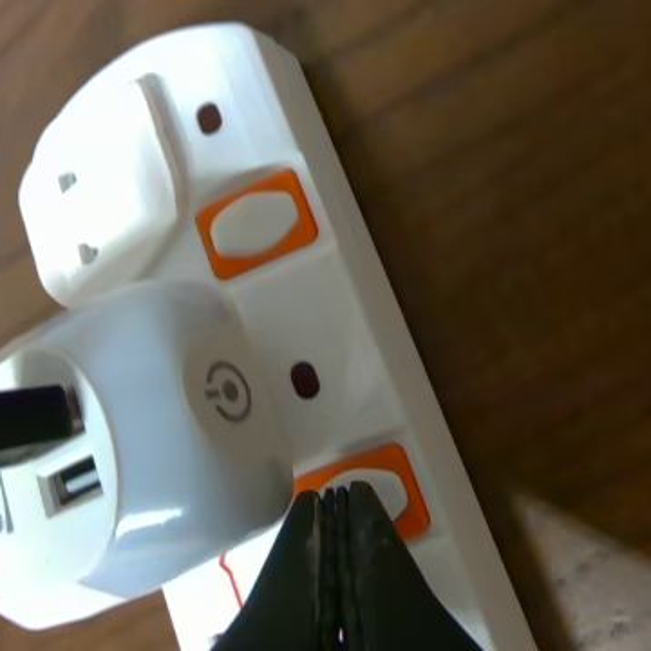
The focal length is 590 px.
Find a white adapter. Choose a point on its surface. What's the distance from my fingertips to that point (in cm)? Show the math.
Where the fingertips would meet: pixel (313, 538), depth ≈ 9.5 cm
White adapter: pixel (80, 525), depth ≈ 8.5 cm
Forward = object depth − fingertip depth = 8.5 − 9.5 = -1.0 cm
Right of the fingertips ≈ -3.4 cm
Down from the fingertips ≈ -0.5 cm
Distance = √(forward² + right² + down²) = √((-1.0)² + (-3.4)² + (-0.5)²) = 3.6 cm
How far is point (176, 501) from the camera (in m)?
0.082
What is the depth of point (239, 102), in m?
0.113
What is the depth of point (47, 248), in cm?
13.2
